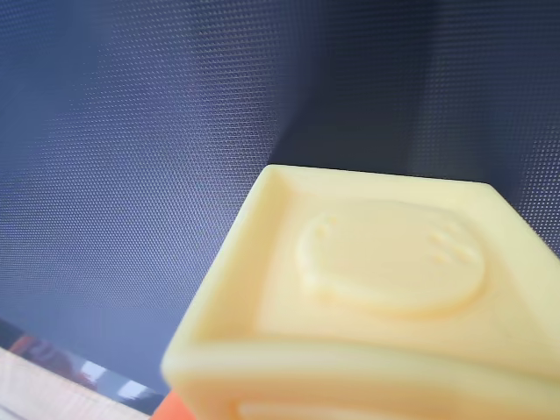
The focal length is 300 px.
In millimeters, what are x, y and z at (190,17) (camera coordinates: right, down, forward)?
(-41, -90, 143)

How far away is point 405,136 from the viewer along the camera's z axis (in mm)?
157

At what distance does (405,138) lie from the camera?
0.158 meters

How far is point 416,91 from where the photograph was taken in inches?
5.76

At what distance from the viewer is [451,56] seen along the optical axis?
0.137m

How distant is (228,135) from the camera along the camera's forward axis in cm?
17.0

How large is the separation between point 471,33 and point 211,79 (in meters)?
0.120

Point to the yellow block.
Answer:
[384, 307]

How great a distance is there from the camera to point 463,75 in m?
0.140

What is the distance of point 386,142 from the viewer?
0.160m

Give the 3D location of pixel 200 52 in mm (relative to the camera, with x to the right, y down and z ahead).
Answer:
(-39, -77, 150)

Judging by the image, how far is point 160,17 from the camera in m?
0.145
